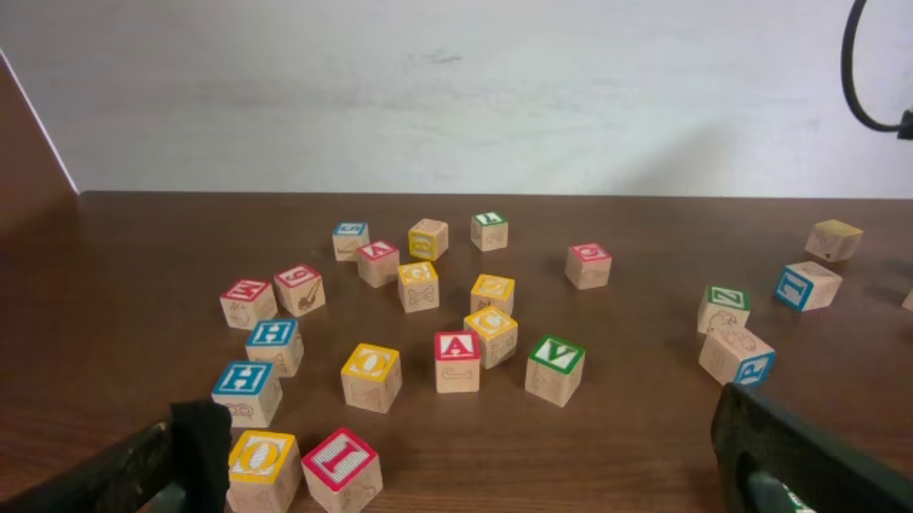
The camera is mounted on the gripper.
Gripper vs the yellow corner block seen at column 261, row 449 in the camera picture: move up or move down to point straight at it?
Answer:
down
How far is the cube seen at column 557, row 358 from the end effector fingertips? Roughly is fine.
Answer:
23 centimeters
How big is the sideways gap from the hand to the yellow corner block seen at column 261, row 449, and which way? Roughly is fine.
Answer:
left by 10 centimeters
